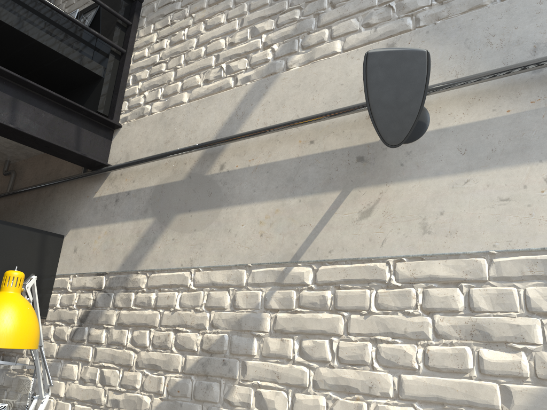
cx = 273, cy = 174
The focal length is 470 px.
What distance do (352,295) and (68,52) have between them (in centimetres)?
188

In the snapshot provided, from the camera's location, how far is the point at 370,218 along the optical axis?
1492 millimetres

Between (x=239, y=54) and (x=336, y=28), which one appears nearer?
(x=336, y=28)

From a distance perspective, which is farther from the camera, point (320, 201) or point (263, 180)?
point (263, 180)

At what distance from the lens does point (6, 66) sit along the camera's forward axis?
2.50 metres

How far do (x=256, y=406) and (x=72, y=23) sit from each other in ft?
7.19

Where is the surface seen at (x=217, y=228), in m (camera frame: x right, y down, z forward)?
(-0.22, 0.21, 1.86)

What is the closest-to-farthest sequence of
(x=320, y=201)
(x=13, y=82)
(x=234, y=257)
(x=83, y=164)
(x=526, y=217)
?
(x=526, y=217) → (x=320, y=201) → (x=234, y=257) → (x=13, y=82) → (x=83, y=164)

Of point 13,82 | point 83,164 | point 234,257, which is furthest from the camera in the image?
point 83,164

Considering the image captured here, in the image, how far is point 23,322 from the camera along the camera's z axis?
123cm

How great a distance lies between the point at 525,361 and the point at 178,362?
117 cm

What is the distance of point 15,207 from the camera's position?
2.88 meters

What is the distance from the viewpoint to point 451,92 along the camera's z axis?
4.83 ft

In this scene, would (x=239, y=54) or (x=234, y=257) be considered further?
(x=239, y=54)

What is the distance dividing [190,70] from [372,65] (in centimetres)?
124

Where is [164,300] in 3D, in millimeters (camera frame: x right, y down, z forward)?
(-436, 506, 1896)

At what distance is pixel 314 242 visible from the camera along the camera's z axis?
5.19ft

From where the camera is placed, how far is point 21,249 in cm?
228

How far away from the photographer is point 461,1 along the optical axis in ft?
5.11

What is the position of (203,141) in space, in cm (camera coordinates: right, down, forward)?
(-31, -15, 208)

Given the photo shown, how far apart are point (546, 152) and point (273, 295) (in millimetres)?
935

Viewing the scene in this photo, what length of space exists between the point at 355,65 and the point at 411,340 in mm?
954

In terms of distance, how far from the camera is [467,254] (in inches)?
51.0
